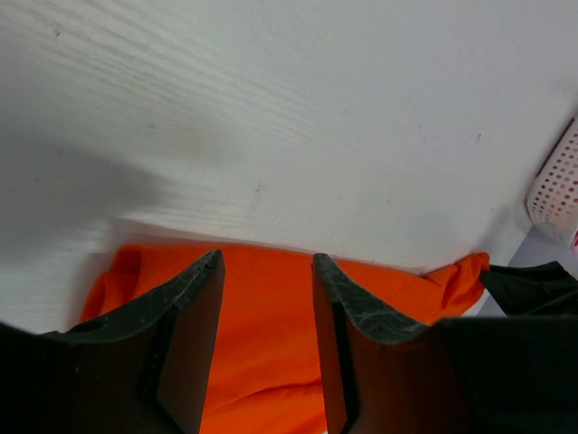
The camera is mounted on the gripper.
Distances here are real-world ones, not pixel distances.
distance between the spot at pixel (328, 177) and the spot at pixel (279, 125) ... 5.9 centimetres
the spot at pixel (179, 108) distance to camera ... 14.5 centimetres
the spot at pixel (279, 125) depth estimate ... 18.4 centimetres
